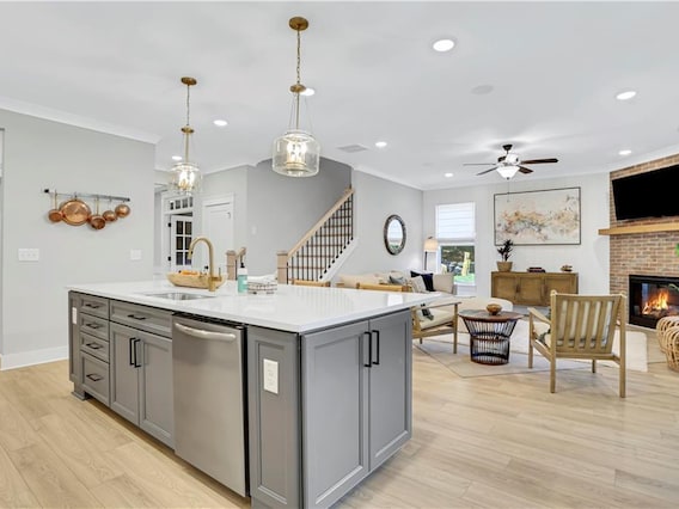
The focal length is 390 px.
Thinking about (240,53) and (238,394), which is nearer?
(238,394)

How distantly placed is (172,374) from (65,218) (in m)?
3.31

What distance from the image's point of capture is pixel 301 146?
291 centimetres

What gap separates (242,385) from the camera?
5.98ft

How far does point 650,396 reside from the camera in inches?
130

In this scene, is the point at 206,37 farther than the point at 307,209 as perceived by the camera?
No

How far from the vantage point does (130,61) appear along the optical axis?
3244 mm

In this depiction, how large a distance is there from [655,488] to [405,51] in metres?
3.17

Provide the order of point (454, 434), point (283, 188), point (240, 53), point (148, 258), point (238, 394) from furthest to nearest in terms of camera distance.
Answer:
point (283, 188)
point (148, 258)
point (240, 53)
point (454, 434)
point (238, 394)

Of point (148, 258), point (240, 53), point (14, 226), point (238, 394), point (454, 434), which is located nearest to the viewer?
point (238, 394)

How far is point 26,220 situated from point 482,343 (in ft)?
16.8

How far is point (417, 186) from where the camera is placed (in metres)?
8.99

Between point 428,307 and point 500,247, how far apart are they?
4185mm

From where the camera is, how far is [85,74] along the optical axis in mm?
3489

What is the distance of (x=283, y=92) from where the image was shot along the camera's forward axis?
385cm

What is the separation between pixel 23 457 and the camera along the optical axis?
2.36 m

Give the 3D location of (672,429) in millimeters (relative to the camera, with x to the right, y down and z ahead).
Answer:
(2272, 1195, 2661)

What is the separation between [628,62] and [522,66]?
0.83 metres

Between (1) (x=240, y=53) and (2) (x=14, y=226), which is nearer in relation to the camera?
(1) (x=240, y=53)

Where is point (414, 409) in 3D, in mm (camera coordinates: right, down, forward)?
(578, 1195, 3036)

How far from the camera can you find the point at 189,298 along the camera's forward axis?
2767 millimetres

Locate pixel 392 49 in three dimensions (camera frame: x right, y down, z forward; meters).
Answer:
(0.41, -1.58, 3.02)

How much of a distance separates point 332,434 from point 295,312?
58 cm
